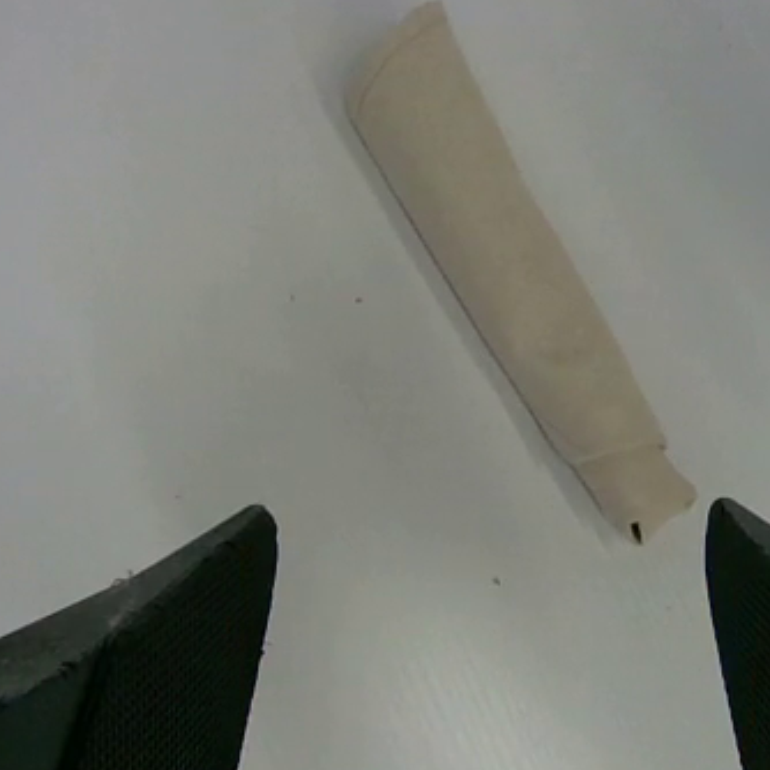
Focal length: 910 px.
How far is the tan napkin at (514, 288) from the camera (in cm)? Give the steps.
Physical size ≈ 25.1 cm
Edge pixels: (385, 41), (644, 538)
Size in the image = √((644 − 385)² + (538 − 41)²) = 560 px
Distance = focal length × physical size / size in the image = 910 × 25.1 / 560 = 40.8 cm
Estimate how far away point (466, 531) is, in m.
0.390
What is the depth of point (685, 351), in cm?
45.3
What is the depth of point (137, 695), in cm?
9.2
